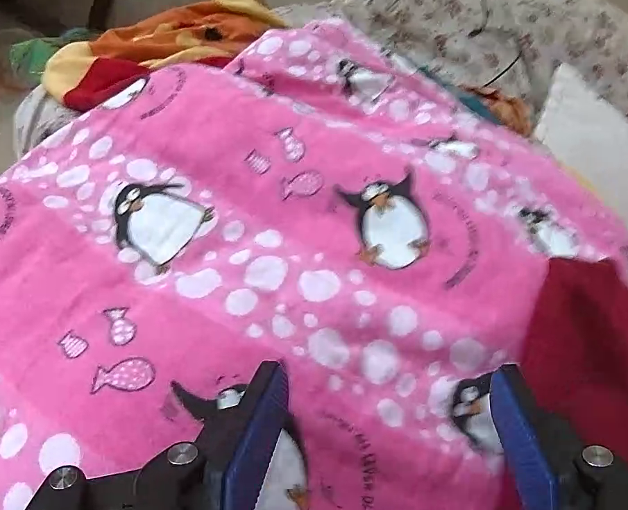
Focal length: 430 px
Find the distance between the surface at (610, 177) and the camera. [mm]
590
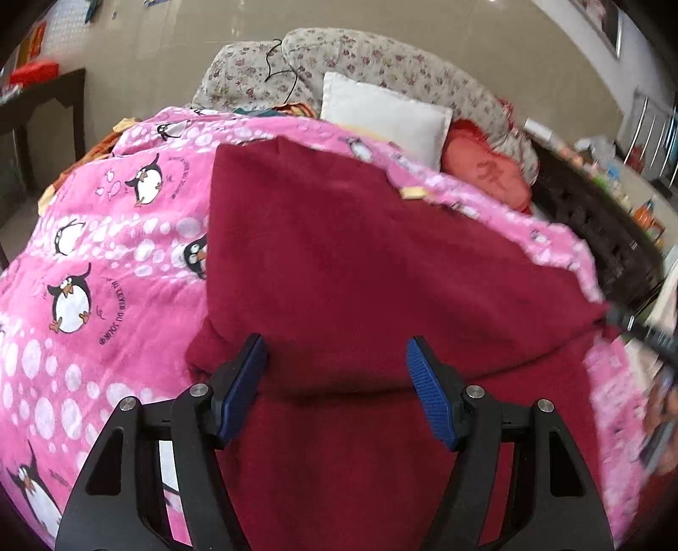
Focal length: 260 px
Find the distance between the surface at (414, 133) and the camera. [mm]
628
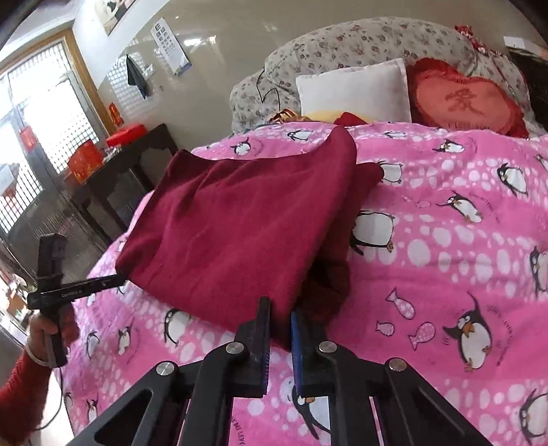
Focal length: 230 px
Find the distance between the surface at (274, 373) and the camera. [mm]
142
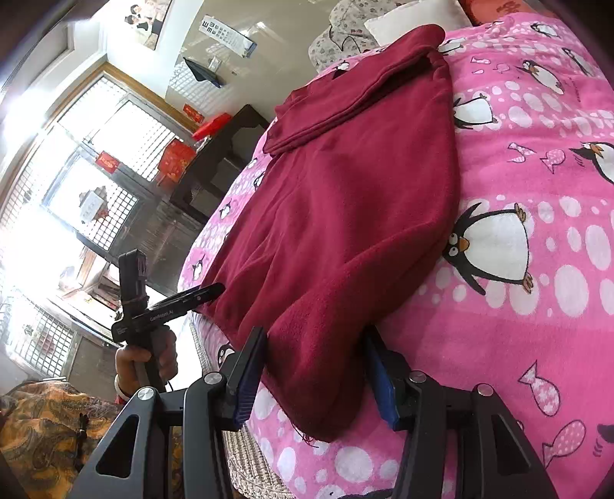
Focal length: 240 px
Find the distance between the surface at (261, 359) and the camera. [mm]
103
